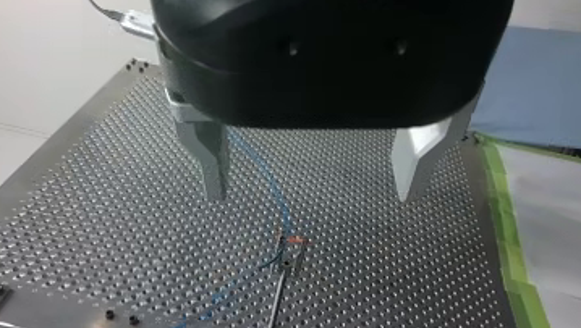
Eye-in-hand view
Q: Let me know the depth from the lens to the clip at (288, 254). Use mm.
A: 729 mm, roughly.
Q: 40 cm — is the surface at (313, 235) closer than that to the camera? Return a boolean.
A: False
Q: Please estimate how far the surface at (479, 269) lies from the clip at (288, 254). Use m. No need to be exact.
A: It's about 0.30 m.
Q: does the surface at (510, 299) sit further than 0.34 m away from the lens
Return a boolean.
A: True
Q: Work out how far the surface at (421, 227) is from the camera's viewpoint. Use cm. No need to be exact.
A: 83 cm or so.
